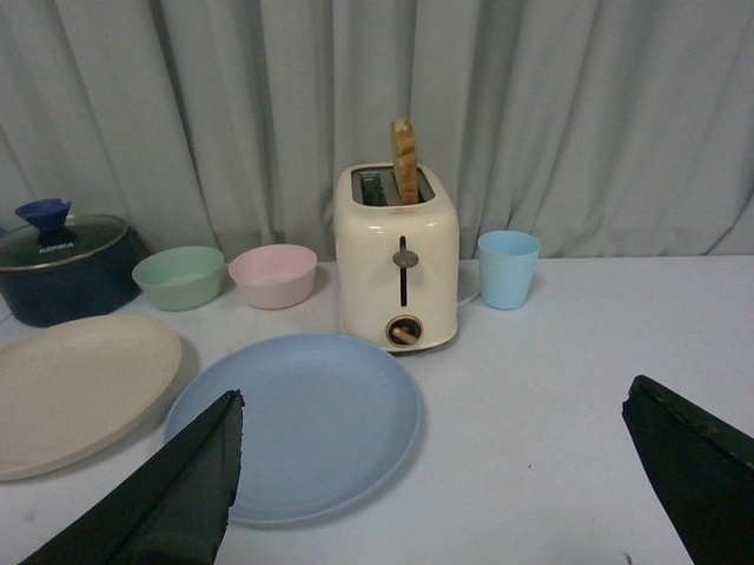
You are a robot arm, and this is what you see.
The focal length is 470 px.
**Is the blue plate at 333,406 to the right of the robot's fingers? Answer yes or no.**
no

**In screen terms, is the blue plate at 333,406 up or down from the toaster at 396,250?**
down

